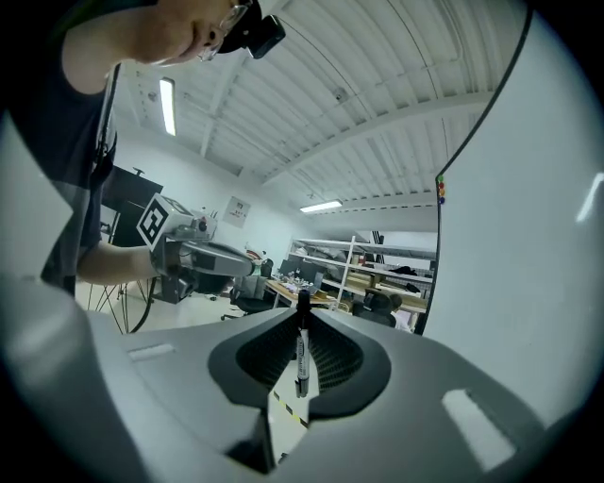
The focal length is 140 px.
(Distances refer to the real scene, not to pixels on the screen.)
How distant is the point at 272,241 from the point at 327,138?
2.518 meters

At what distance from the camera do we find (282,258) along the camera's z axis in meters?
3.708

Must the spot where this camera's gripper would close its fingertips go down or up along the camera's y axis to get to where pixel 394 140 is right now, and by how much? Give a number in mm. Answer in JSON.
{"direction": "up", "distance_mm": 1248}

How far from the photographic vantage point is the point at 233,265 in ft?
0.584

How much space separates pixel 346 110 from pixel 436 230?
2513 millimetres

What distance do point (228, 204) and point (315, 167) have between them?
6.227 ft

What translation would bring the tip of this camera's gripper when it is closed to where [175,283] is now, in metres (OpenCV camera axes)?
(-0.185, 0.014, 0.057)

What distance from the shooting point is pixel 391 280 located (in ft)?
7.078

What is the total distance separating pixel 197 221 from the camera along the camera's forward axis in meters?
0.203

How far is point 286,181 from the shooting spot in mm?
3023

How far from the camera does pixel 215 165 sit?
101.27 inches

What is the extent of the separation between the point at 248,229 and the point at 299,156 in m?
1.856

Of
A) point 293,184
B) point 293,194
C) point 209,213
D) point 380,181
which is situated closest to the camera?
point 380,181

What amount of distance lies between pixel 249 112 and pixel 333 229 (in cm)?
322.4

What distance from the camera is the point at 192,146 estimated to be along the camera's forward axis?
2.199 m

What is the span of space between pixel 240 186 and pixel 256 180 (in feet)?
1.376

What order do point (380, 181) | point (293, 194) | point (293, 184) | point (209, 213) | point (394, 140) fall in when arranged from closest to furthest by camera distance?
point (394, 140) < point (380, 181) < point (209, 213) < point (293, 184) < point (293, 194)

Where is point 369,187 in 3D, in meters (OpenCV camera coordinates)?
(1.210, -0.956, 2.413)

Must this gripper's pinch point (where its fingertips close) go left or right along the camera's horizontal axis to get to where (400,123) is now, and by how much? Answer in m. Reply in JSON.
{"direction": "right", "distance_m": 0.932}

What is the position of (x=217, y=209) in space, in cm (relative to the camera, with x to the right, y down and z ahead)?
(-177.4, -59.4, 262.2)

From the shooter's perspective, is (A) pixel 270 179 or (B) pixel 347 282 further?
(A) pixel 270 179

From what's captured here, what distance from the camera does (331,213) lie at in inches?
156.87

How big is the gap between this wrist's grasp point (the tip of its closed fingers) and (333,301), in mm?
2512

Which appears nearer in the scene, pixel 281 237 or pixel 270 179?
pixel 270 179

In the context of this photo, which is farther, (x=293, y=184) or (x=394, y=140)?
(x=293, y=184)

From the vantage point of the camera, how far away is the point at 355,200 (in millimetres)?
2981

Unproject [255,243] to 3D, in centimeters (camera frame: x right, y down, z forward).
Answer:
(-110.9, 11.5, 312.8)
